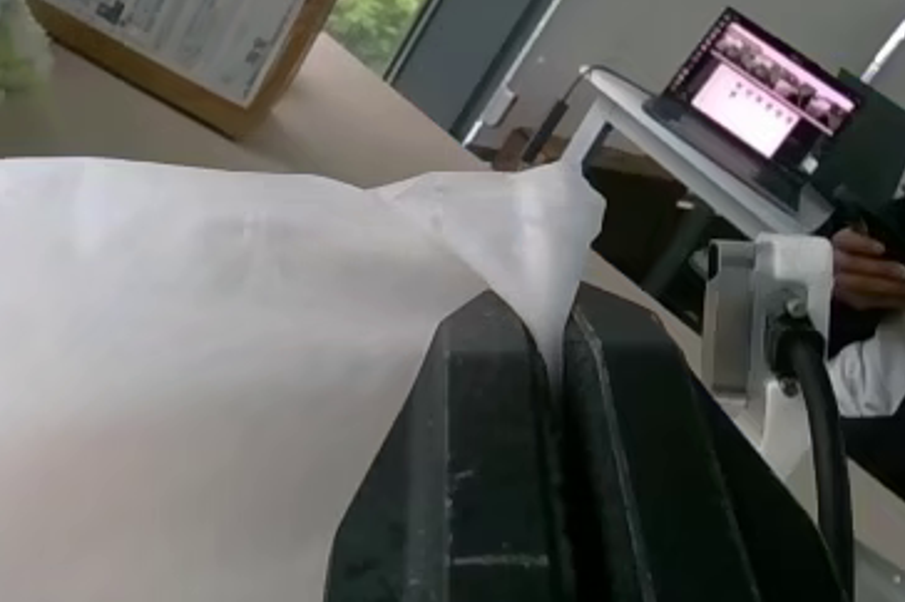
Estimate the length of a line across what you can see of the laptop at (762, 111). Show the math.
Actual size ≈ 17.8 cm
Opposite edges: (687, 60), (821, 151)
Size in the image = √((821 - 687)² + (151 - 60)²) = 162 px
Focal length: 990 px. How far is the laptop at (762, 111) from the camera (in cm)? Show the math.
Distance from the camera = focal length × actual size / size in the image = 990 × 17.8 / 162 = 108.8 cm
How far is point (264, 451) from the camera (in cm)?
9.3
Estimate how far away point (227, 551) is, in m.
0.087
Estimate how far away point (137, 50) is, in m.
0.502
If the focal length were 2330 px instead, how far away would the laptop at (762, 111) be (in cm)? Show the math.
Distance from the camera = focal length × actual size / size in the image = 2330 × 17.8 / 162 = 256.0 cm
